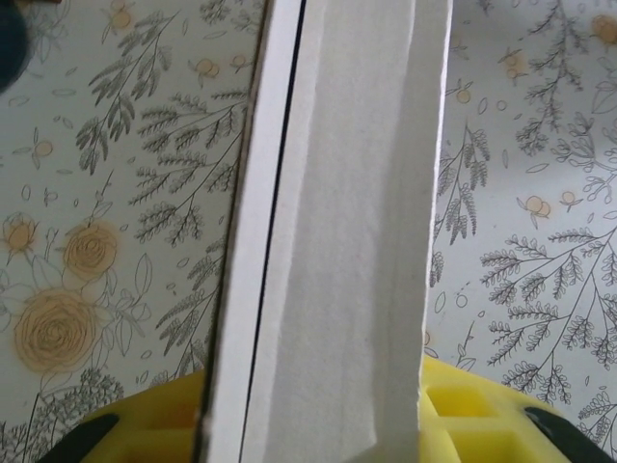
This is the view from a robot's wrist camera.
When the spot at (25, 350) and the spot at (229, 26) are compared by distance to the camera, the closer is the spot at (25, 350).
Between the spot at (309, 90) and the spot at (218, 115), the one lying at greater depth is the spot at (218, 115).
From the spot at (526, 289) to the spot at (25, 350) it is 10.0 inches.
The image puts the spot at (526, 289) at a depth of 7.7 inches.
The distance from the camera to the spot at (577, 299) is 7.7 inches.
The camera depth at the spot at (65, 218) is 7.7 inches.
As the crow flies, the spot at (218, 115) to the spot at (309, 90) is 6.6 inches.
